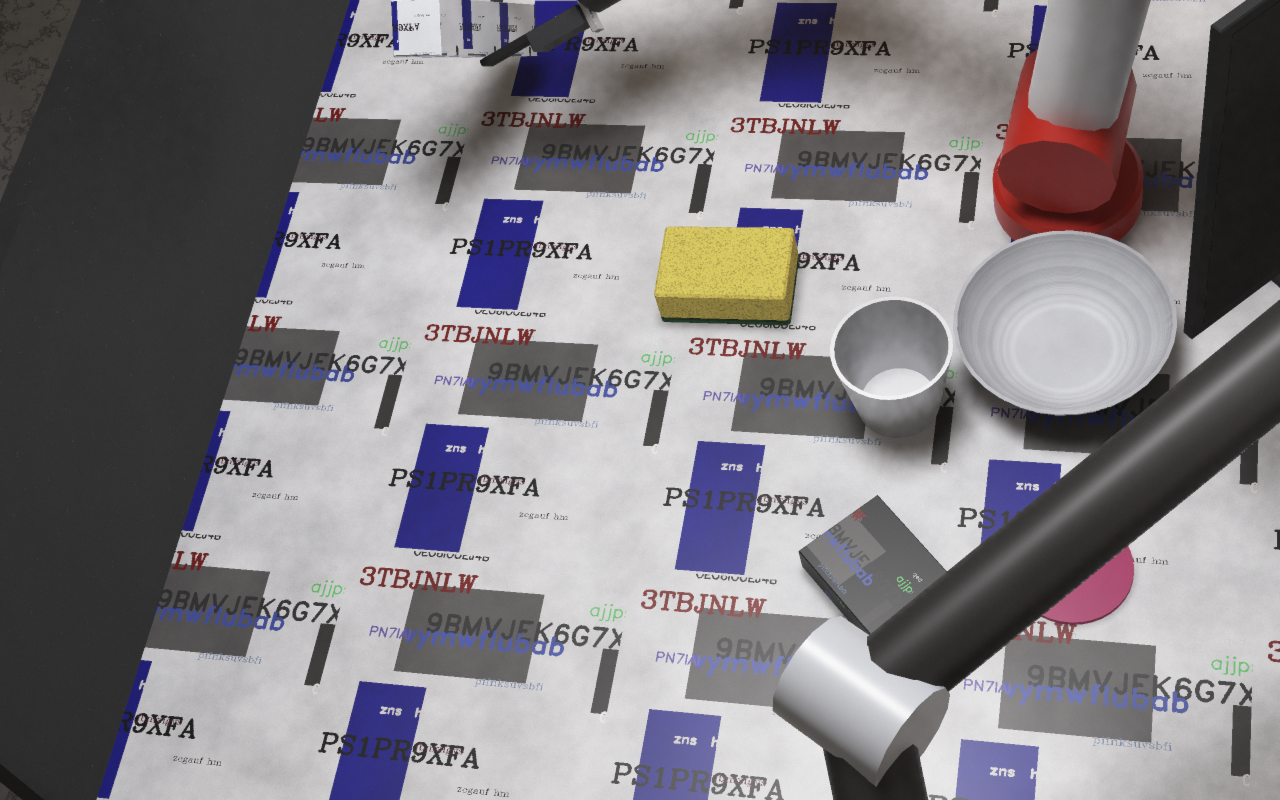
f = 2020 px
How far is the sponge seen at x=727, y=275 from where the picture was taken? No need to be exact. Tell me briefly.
Looks like 1.6 m.
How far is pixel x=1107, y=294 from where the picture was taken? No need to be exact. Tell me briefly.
Looks like 1.5 m.
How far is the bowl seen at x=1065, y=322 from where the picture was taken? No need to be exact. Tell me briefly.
Looks like 1.5 m.
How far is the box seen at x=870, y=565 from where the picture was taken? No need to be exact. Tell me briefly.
Looks like 1.4 m.
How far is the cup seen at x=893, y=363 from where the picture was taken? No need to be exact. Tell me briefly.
Looks like 1.5 m.
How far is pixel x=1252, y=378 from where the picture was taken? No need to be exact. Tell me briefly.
Looks like 1.1 m.
